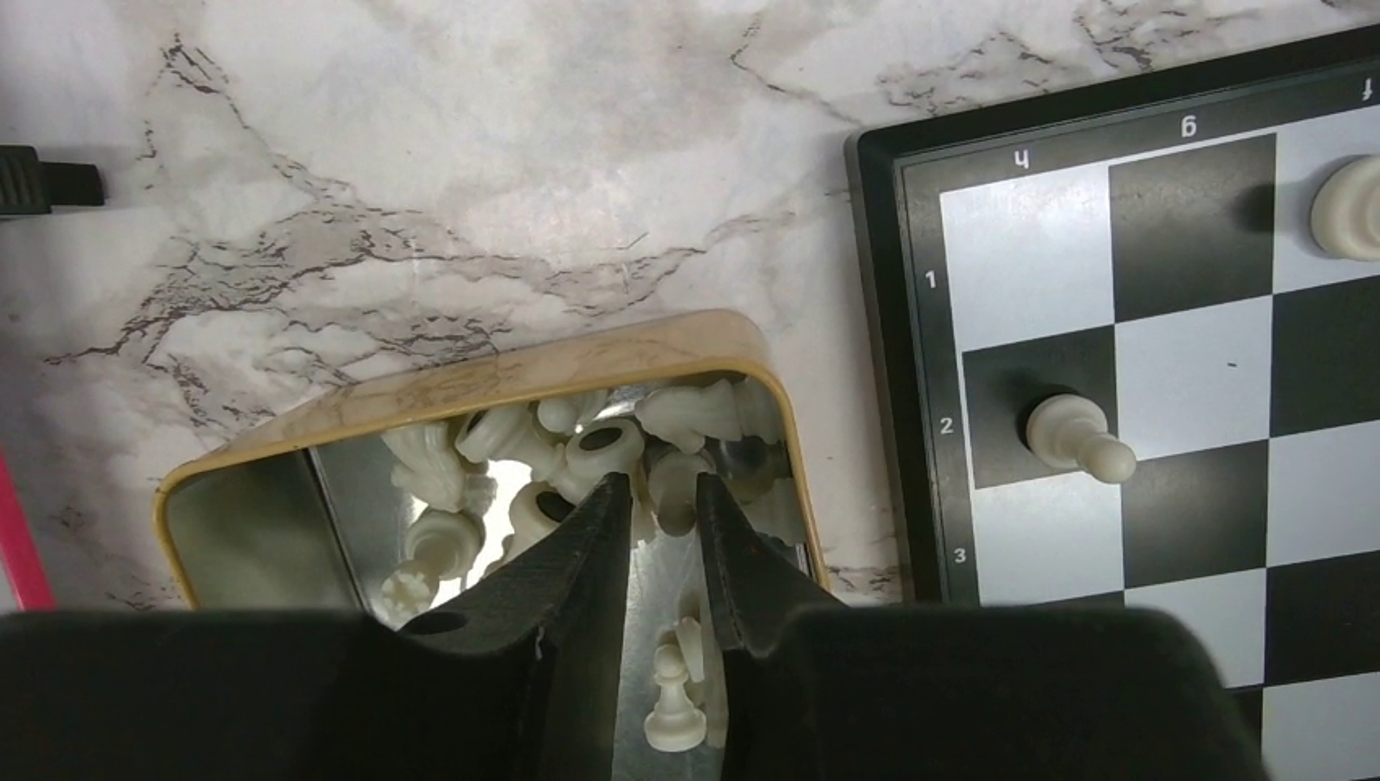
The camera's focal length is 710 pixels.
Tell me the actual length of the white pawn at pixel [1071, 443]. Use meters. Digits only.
0.021
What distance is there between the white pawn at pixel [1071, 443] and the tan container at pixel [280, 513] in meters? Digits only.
0.172
